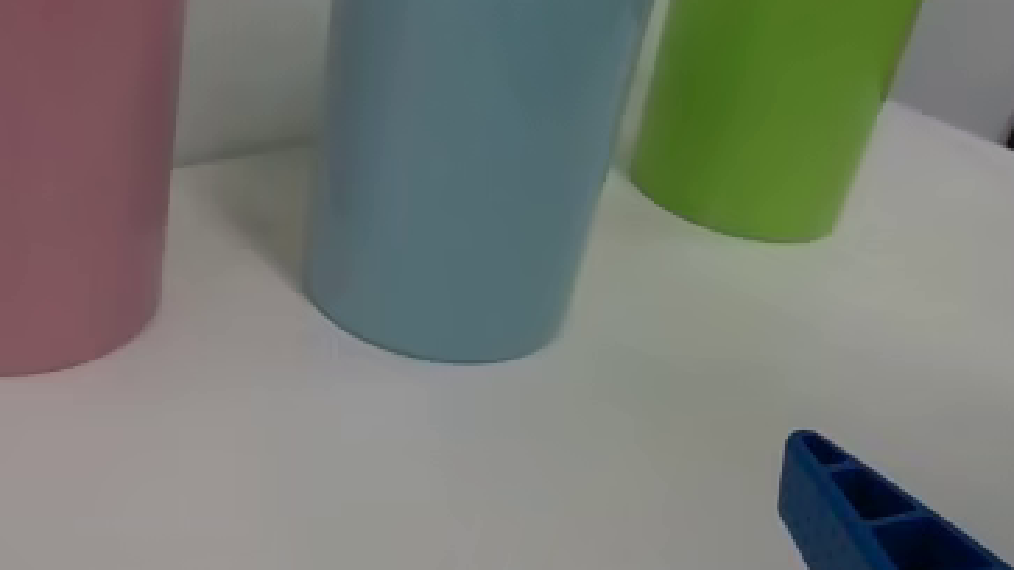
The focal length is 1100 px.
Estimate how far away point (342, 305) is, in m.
0.575
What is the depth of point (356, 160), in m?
0.536
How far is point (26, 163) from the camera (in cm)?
46.1
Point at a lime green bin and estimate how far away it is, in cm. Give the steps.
Location: (783, 26)
Edge pixels: (665, 25), (893, 79)
Apparent size = √((893 − 665)² + (79 − 25)²) = 234 px
Physical size ≈ 14.8 cm
Depth = focal length × physical size / apparent size = 1100 × 14.8 / 234 = 69.6 cm
